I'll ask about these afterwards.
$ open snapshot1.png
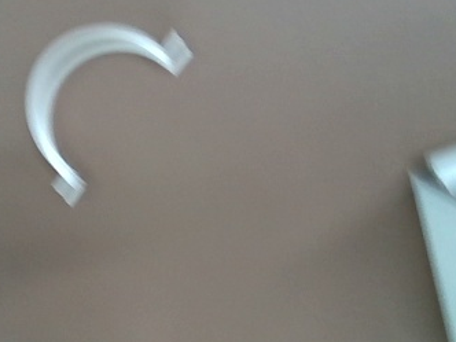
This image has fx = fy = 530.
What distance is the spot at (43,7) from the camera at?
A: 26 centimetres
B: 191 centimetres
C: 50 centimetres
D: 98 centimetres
C
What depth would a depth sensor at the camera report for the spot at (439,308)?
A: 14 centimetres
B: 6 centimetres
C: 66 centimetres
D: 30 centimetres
C
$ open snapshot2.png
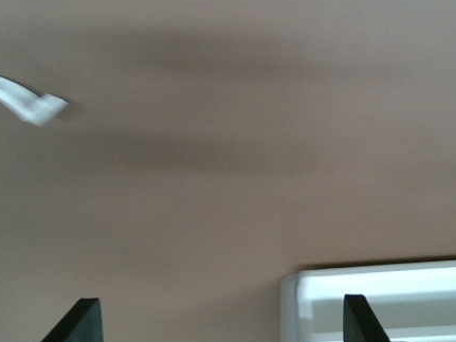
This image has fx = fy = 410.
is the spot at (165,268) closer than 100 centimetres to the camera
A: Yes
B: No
A
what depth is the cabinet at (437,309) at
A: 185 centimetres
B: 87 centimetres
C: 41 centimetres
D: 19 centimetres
C
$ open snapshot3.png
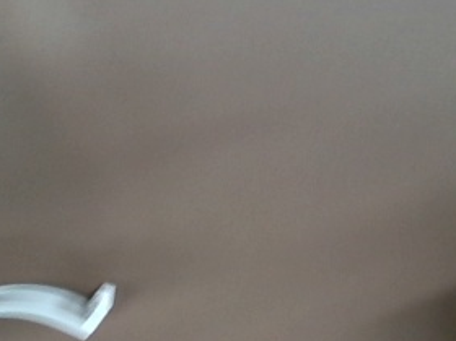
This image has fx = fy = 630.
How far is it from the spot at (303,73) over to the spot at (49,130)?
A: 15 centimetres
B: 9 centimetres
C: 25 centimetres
A
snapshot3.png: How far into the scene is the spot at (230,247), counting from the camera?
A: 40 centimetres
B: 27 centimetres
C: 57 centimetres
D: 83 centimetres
A
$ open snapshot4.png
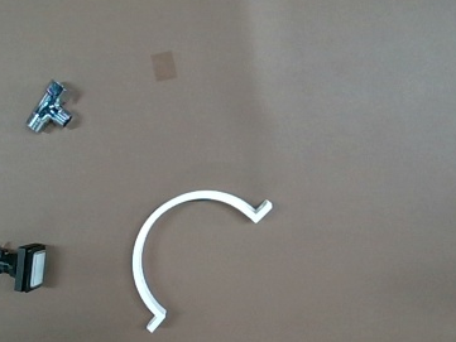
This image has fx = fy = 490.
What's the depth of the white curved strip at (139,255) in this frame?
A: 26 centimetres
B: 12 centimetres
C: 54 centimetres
C
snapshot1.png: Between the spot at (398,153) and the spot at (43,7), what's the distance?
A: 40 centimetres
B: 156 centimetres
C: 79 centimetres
A
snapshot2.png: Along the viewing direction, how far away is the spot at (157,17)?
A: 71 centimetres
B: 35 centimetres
B
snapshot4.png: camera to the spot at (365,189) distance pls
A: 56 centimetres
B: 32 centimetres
A
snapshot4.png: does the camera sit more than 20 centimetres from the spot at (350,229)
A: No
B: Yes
B
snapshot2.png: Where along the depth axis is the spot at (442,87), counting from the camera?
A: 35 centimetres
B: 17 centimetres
A
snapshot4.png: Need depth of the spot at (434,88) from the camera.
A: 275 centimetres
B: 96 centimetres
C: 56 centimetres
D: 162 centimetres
C
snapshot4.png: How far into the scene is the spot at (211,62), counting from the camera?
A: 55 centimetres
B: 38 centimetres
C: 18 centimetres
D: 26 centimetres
A
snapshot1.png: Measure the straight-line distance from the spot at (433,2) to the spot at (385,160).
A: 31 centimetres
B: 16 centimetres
B
